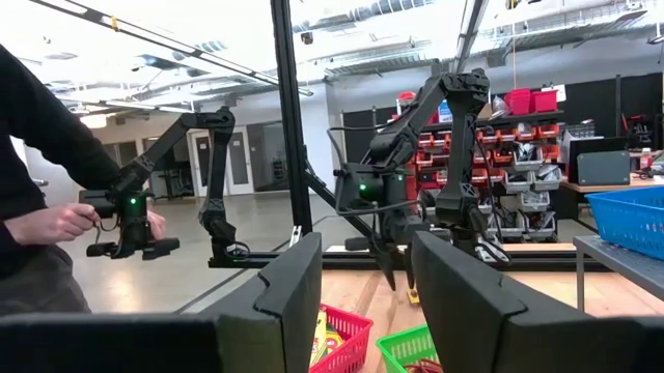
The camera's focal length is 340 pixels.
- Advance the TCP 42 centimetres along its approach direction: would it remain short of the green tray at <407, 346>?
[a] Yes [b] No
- b
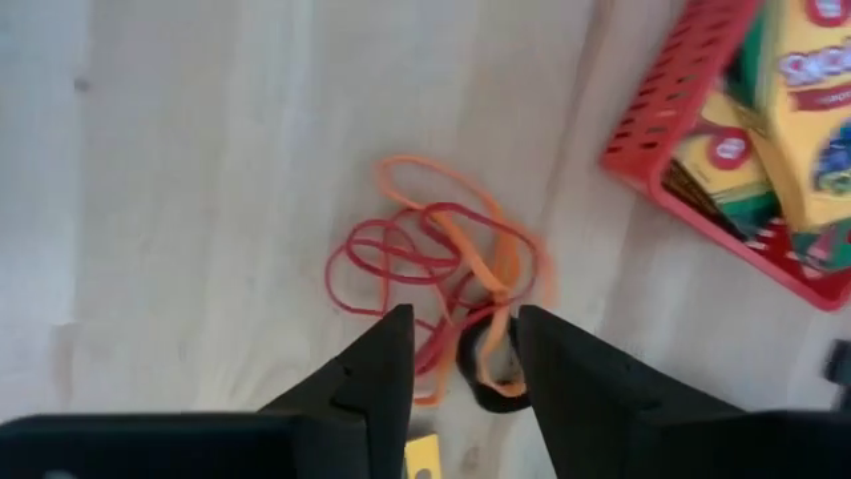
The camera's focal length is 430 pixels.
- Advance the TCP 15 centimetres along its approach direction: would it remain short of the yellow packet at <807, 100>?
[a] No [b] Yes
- a
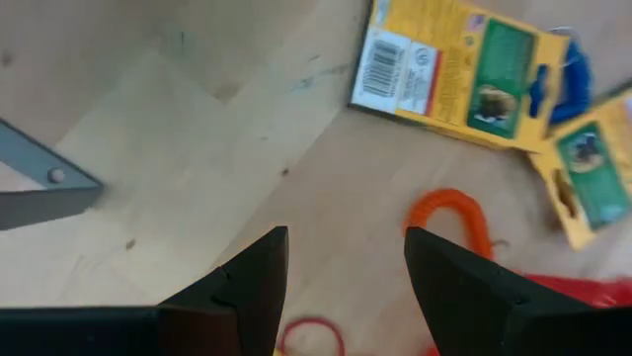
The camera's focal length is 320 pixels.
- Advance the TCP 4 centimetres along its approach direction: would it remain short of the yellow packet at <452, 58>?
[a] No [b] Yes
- b
